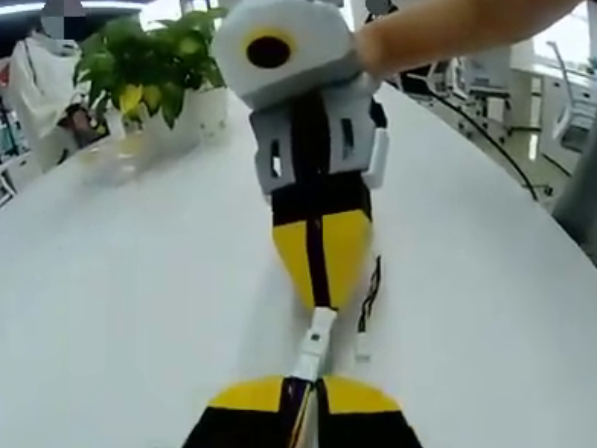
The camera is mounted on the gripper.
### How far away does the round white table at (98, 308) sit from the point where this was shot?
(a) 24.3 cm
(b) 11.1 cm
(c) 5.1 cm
(a)

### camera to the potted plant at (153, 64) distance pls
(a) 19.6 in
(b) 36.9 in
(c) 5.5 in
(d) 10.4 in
(a)

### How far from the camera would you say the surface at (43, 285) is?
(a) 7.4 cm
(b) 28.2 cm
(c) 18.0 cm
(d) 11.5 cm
(b)

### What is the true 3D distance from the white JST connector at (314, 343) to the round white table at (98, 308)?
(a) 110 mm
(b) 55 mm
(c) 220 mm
(c)

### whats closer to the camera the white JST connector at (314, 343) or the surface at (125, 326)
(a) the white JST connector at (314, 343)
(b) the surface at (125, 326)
(a)

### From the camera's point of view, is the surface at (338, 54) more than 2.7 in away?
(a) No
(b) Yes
(b)

